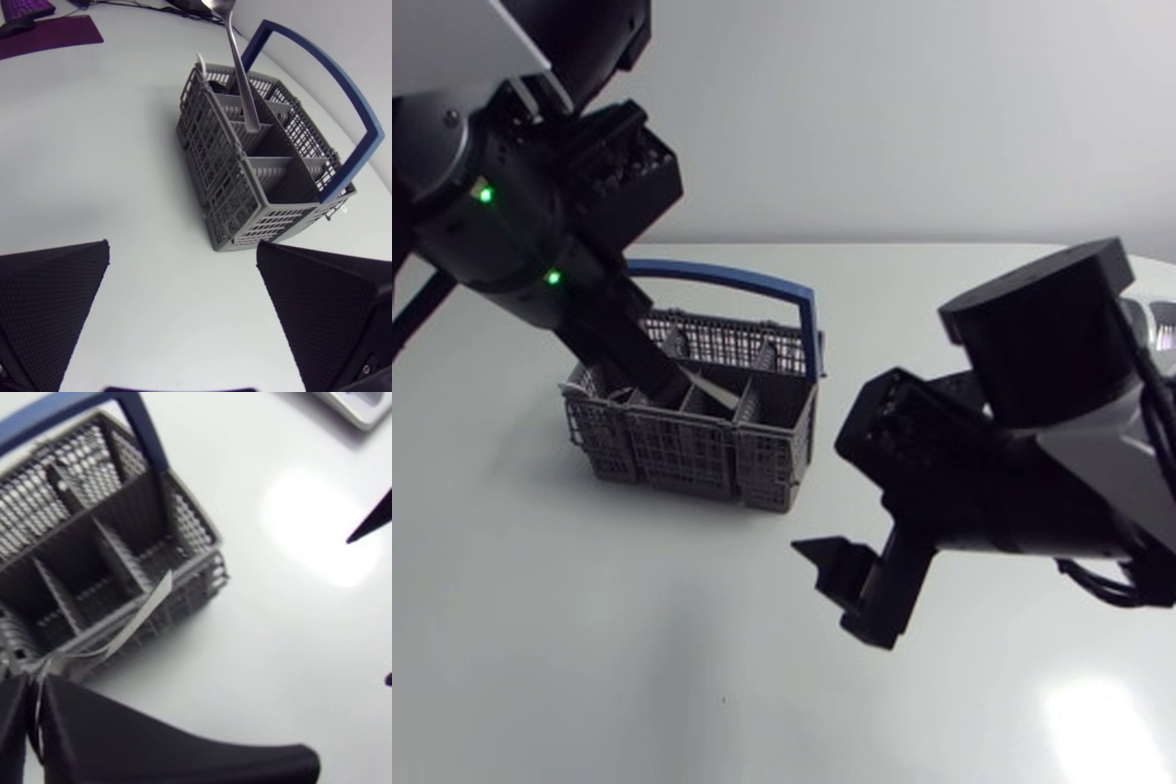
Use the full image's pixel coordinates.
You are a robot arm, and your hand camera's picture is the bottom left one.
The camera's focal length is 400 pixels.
does the camera sit more than 260 millimetres from point (253, 604)
=> Yep.
Depth of point (166, 521) from the viewer? Reply in plain English.
=> Estimated at 338 millimetres.
Can you see whether point (144, 781) or point (159, 638) is farther from the camera? Reply in plain English.
=> The more distant is point (159, 638).
Is the distance from the camera to point (92, 472) greater than the distance to point (82, 624)?
=> Yep.
How far off is point (193, 583) from whoever took this picture? Reply in plain English.
=> Roughly 281 millimetres from the viewpoint.
Taking depth into account, what's the distance between point (82, 624) and point (253, 604)? Reply in plain English.
=> Roughly 156 millimetres in a straight line.
